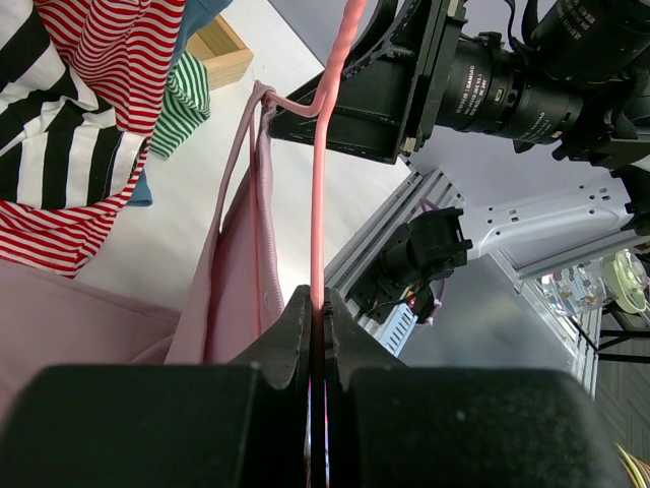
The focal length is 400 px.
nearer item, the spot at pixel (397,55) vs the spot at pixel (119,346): the spot at pixel (397,55)
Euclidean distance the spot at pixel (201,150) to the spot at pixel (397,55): 37cm
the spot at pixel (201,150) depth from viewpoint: 53cm
